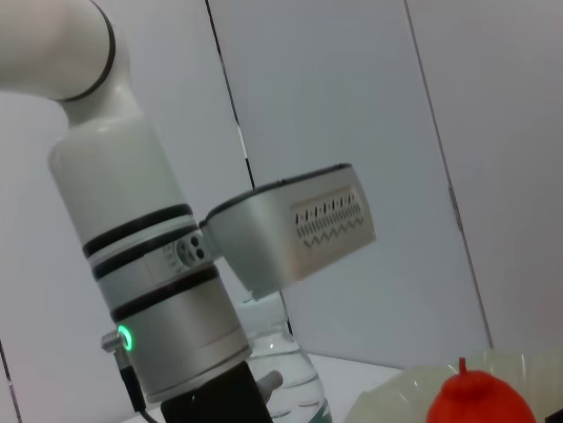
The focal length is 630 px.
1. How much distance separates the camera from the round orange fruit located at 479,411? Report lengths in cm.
49.2 centimeters
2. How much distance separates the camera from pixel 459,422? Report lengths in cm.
49.2 centimeters
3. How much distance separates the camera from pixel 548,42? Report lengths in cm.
53.0 centimeters
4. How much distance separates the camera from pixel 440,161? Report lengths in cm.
66.4 centimeters
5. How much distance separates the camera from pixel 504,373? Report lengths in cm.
58.2 centimeters
